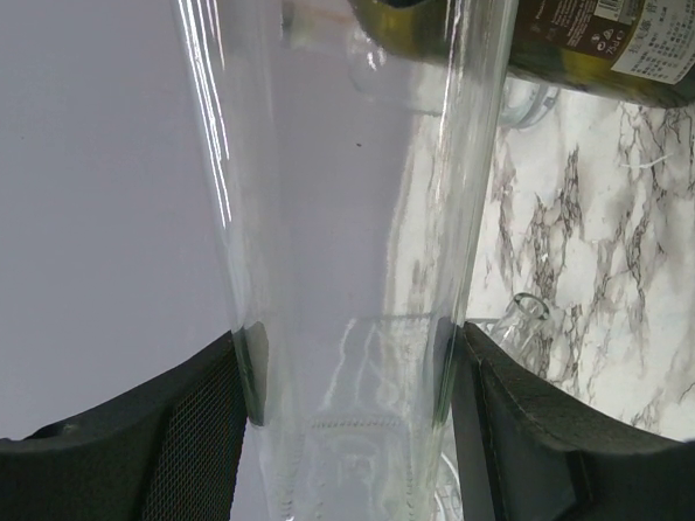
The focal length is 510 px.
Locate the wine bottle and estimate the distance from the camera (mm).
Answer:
(578, 36), 233 mm

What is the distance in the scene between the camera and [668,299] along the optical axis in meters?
0.297

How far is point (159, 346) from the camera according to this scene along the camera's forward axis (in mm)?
667

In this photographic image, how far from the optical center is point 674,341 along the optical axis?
11.48 inches

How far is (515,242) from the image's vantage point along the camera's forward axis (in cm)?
45.4

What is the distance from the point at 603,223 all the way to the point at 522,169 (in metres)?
0.115

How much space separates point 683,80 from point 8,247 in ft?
2.205

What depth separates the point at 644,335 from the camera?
1.026ft

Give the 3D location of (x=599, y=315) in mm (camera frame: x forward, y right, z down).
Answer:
(350, 181, 40)

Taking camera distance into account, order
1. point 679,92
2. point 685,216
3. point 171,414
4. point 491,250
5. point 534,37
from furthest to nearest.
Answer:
1. point 491,250
2. point 685,216
3. point 679,92
4. point 534,37
5. point 171,414

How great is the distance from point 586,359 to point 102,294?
555 mm

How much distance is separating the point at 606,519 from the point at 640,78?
269 millimetres

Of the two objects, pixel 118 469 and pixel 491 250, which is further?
pixel 491 250

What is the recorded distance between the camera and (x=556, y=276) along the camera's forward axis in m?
0.397

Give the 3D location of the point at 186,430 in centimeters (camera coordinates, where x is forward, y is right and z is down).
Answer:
(8.6, -2.7, 2.9)

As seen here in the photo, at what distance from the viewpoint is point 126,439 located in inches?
2.74

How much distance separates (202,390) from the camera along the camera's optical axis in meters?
0.098
